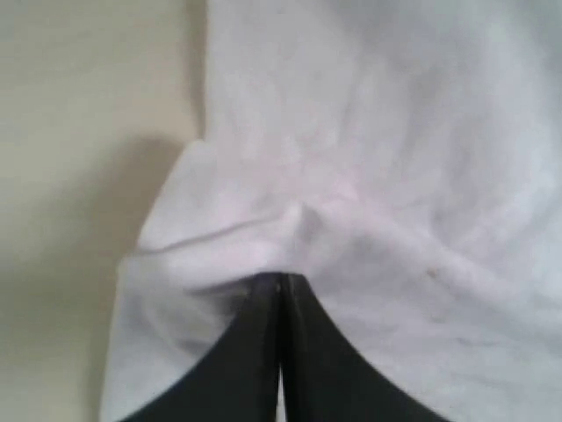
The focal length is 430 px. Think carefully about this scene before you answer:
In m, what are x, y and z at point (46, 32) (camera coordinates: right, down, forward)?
(-0.065, -0.044, 0.122)

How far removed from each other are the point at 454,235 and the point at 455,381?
0.154 feet

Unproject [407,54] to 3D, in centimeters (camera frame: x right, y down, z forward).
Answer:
(3.3, -3.6, 11.3)

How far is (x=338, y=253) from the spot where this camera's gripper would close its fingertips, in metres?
0.02

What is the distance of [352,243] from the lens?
119mm

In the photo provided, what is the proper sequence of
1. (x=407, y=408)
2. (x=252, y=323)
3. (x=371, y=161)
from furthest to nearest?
(x=371, y=161) > (x=252, y=323) > (x=407, y=408)

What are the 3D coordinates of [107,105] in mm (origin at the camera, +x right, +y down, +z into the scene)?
(-49, -25, 125)

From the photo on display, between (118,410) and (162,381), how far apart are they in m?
0.02

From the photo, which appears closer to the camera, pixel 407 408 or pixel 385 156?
pixel 407 408

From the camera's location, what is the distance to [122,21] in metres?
0.12

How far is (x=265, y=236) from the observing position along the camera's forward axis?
11.8 cm

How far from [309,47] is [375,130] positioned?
28 mm

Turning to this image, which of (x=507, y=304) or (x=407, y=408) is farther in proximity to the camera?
(x=507, y=304)

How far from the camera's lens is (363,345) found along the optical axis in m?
0.13

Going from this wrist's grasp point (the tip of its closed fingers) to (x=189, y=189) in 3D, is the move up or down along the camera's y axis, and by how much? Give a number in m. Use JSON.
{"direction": "up", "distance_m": 0.032}

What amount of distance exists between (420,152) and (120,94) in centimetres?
8.5

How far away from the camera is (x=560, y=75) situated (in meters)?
0.11

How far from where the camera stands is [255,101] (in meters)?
0.12

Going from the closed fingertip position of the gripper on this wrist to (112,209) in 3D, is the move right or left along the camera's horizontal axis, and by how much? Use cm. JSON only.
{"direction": "left", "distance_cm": 5.1}

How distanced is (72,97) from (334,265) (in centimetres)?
8.9

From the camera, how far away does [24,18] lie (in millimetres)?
122

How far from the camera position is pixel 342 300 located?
124 mm

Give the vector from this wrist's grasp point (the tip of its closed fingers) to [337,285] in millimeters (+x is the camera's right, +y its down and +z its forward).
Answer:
(15, -5, 3)

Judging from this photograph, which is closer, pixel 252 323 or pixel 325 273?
pixel 252 323

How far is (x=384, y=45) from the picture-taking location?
0.371 ft

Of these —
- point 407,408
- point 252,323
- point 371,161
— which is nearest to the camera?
point 407,408
